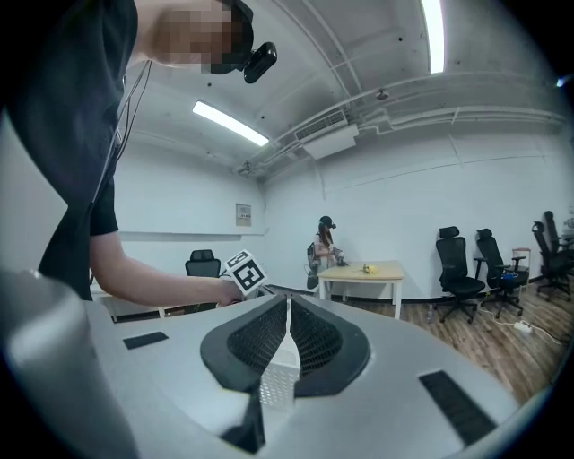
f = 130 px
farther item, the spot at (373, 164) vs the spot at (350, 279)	The spot at (373, 164)
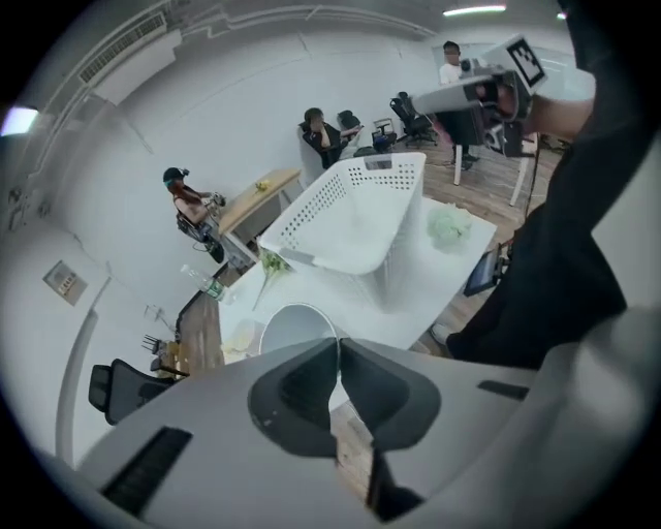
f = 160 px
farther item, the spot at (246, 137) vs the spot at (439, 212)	The spot at (246, 137)
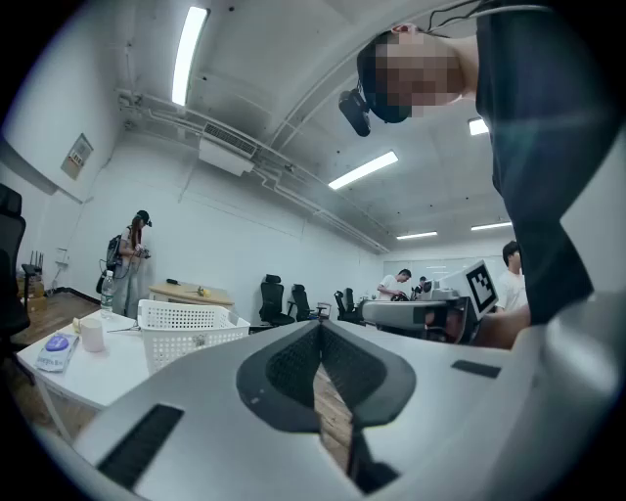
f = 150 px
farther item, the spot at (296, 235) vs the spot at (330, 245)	The spot at (330, 245)
